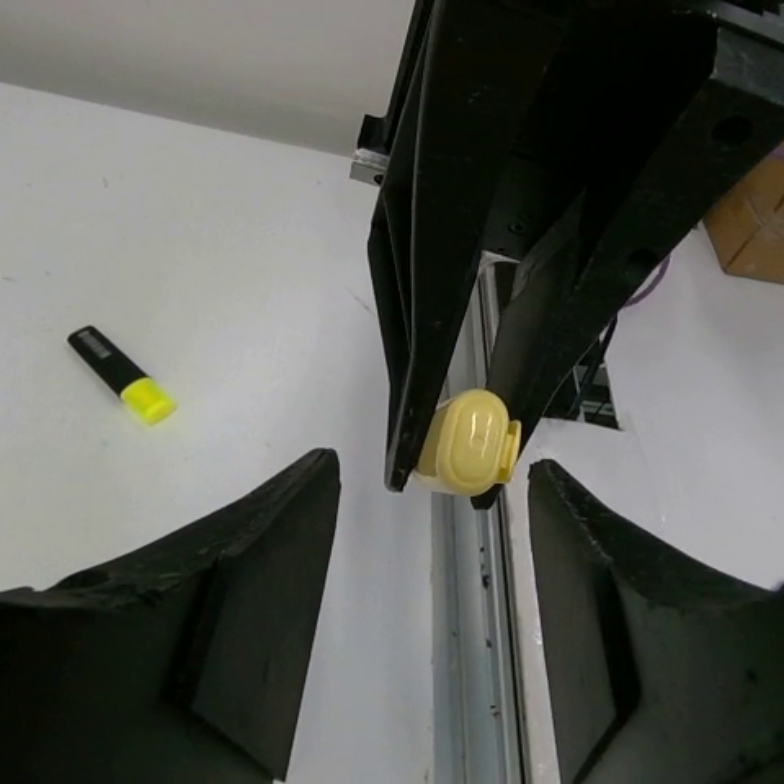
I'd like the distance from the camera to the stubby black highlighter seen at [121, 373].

approx. 50.4 cm

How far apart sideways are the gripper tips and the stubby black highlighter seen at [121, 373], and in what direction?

left: 26.0 cm

